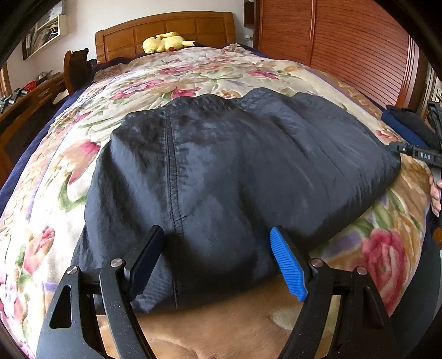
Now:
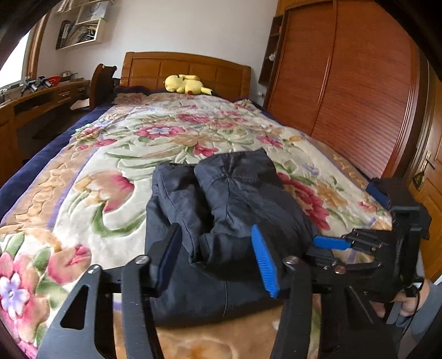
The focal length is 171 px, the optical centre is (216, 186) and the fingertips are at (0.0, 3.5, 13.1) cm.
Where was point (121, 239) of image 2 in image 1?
[81, 209]
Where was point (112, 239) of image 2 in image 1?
[74, 211]
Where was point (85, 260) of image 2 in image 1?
[48, 242]
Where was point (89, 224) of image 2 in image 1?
[56, 202]
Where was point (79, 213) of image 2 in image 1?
[49, 195]
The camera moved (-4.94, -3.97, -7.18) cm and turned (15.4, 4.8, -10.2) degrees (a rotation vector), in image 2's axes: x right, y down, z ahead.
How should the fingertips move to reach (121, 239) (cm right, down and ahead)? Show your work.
Same point in image 1: (81, 209)
Lens distortion: too large to triangulate
Depth by eye ~ 20.6 cm
Right of the camera ~ -13.4 cm
Down from the camera ~ 7.6 cm
From the fingertips = (right, down, depth) - fingertips = (-13.4, 7.6, 20.6) - (0.0, 3.5, 13.1) = (-13.4, 4.1, 7.5) cm
Would the fingertips close on that exact spot? no
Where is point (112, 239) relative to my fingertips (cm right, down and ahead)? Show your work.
Same point in image 1: (74, 211)
Lens distortion: too large to triangulate
Depth by eye ~ 20.1 cm
Right of the camera ~ -14.7 cm
Down from the camera ~ 7.6 cm
From the fingertips = (right, down, depth) - fingertips = (-14.7, 7.6, 20.1) - (0.0, 3.5, 13.1) = (-14.7, 4.1, 7.0) cm
Would the fingertips close on that exact spot? no
